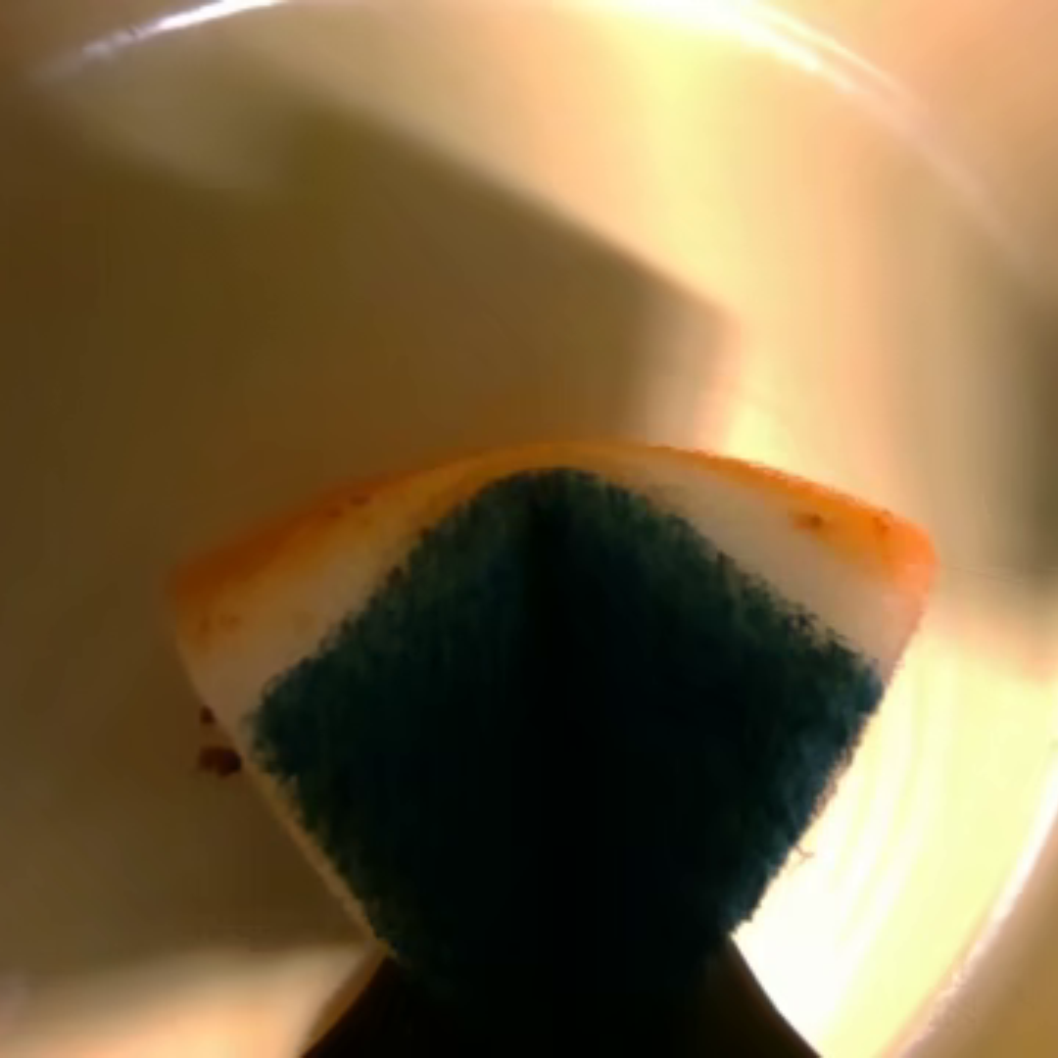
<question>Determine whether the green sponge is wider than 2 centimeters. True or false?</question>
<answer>True</answer>
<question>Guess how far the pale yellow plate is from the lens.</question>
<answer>6.9 centimeters</answer>
